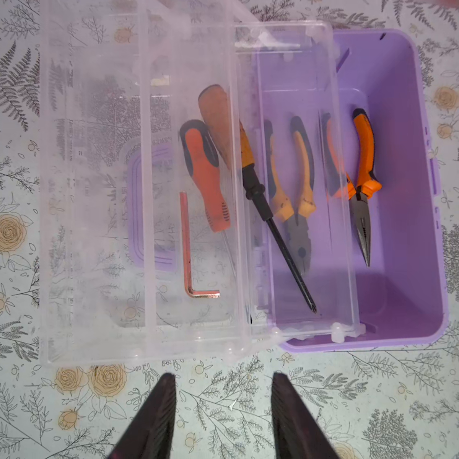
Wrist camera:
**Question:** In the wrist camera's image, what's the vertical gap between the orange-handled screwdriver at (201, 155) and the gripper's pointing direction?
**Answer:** 2.1 inches up.

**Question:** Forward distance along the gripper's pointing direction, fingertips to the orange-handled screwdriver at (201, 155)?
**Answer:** 5.7 inches.

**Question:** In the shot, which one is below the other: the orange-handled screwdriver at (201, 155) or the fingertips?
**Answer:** The fingertips.

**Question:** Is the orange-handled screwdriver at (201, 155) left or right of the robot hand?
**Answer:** Left.

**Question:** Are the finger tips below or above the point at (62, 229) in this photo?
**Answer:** Below.

